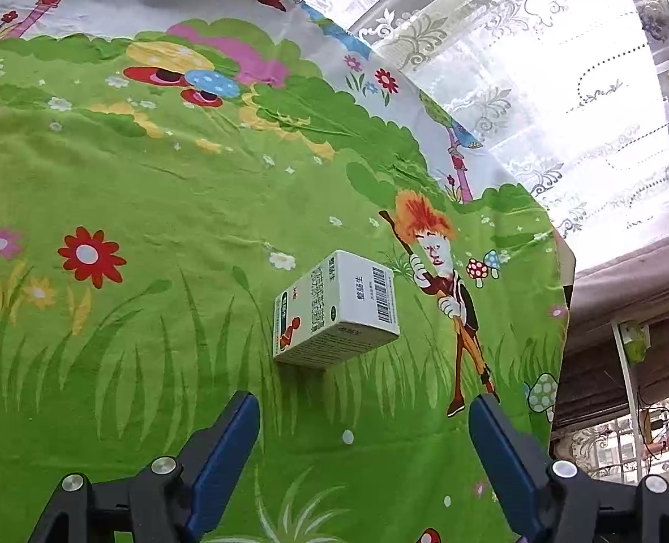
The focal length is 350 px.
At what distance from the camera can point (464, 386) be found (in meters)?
0.313

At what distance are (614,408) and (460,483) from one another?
62.83 inches

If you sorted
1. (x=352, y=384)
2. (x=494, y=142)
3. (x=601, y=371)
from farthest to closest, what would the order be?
(x=601, y=371) → (x=494, y=142) → (x=352, y=384)

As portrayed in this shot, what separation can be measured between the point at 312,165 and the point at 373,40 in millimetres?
296

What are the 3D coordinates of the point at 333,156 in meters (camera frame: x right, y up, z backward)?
(-0.002, 0.115, -0.337)

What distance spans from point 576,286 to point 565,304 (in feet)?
2.250

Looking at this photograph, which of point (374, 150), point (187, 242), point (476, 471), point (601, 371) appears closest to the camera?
point (187, 242)

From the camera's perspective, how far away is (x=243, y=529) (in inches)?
5.52

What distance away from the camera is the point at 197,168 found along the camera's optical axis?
0.744 ft

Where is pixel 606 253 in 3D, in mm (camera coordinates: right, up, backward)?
(832, 78, -839)

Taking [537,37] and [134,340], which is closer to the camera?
[134,340]

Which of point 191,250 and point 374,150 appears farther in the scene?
point 374,150

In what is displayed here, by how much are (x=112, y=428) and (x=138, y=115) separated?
0.208 metres

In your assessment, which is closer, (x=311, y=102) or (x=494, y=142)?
(x=311, y=102)

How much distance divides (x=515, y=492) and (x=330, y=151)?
326 mm

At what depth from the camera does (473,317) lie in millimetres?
385

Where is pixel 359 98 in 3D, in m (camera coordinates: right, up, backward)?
(0.028, 0.221, -0.406)

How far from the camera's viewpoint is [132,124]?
0.664 feet

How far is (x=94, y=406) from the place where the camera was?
12.6cm

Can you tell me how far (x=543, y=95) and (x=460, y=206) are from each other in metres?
0.286

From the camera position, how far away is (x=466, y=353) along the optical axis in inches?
13.39

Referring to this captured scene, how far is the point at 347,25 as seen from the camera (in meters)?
0.443

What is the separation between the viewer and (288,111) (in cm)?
32.4
